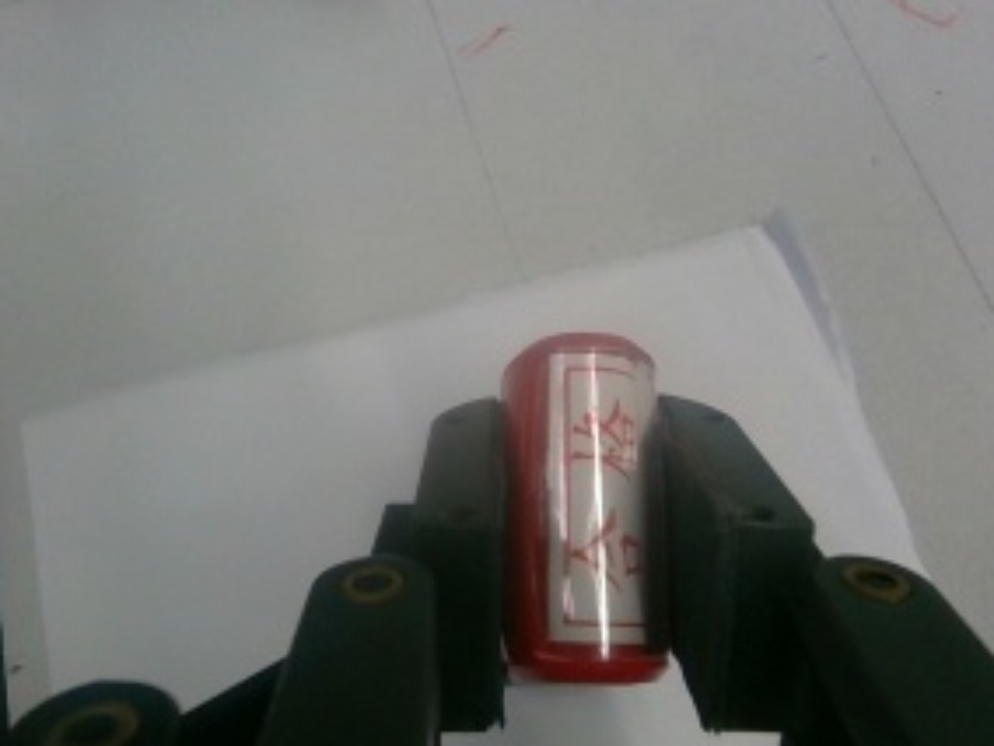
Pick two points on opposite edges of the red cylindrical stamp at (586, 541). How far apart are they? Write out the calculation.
Actual span ≈ 4.3 cm
Opposite edges: (583, 334), (588, 680)
Span in the image = √((588 - 583)² + (680 - 334)²) = 346 px
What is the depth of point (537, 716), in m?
0.127
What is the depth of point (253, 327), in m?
0.150
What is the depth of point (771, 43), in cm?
17.5
